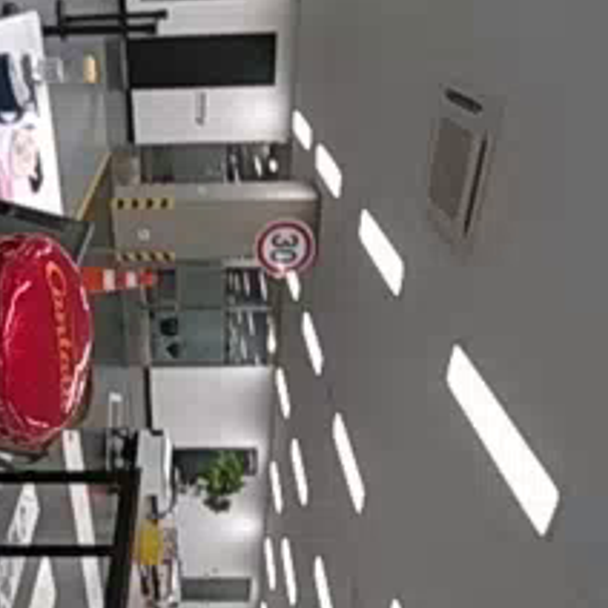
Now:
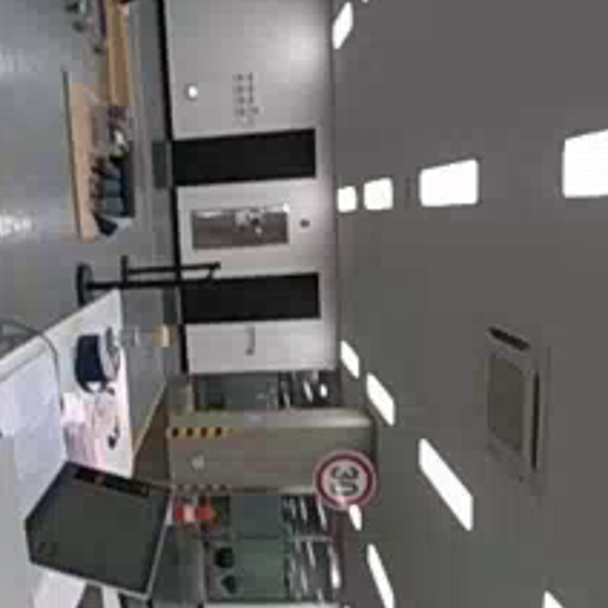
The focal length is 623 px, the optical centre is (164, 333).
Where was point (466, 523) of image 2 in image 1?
[395, 288]
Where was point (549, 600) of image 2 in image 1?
[457, 352]
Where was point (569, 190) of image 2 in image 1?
out of view
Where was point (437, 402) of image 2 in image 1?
[382, 172]
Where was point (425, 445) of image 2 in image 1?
[366, 216]
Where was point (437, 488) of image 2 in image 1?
[372, 256]
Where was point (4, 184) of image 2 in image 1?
out of view
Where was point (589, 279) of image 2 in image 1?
[558, 29]
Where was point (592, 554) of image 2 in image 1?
[502, 311]
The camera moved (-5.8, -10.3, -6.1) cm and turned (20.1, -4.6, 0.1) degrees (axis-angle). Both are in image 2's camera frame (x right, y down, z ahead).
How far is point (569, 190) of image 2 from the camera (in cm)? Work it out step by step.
Match in image 1: out of view, so can't triangulate
Depth: about 303.3 cm
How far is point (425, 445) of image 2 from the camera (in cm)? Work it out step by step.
Match in image 1: (366, 216)
Lens distortion: small
Corrected for the turn = (366, 216) rotated by (-20.1, 4.6, -0.1) degrees = (422, 436)
Disparity in y = 436 - 445 = -9 px, too small to triangulate
Depth: about 563.5 cm
